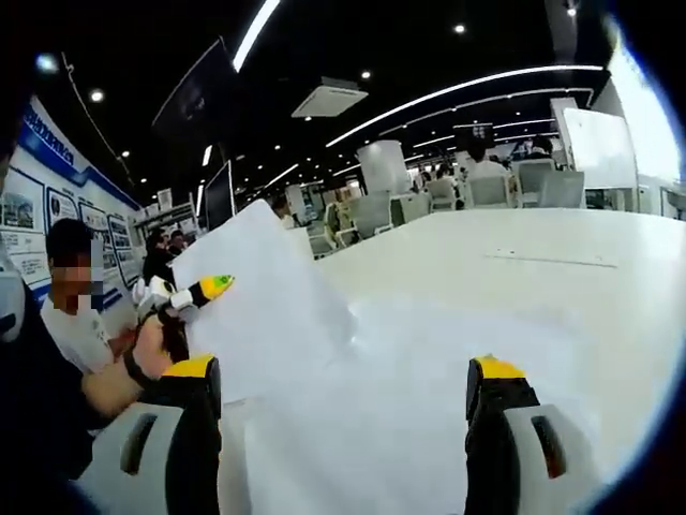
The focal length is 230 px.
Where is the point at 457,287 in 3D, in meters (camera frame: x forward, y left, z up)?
(0.314, -0.174, -0.041)

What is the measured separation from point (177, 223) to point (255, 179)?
2.257 meters

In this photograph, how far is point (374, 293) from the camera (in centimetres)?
37.8

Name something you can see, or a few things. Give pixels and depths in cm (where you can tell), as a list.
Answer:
- white table (515, 258): 33.6 cm
- person (75, 322)
- white column (384, 166)

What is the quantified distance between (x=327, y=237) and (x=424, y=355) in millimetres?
2429

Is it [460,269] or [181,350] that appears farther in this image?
[460,269]

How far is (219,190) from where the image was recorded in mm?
720

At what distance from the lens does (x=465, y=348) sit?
0.189 meters

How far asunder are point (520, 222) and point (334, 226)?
2.239 metres

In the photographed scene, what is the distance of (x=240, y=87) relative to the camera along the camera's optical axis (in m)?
2.177

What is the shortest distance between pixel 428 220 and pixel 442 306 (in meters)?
0.728

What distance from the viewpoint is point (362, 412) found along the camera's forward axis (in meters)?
0.154

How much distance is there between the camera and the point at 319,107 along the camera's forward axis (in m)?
3.001

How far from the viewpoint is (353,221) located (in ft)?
9.170

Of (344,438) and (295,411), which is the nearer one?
(344,438)

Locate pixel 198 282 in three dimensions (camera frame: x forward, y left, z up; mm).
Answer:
(278, 209, -32)

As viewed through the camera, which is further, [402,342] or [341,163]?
[341,163]

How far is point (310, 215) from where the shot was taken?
5205 mm
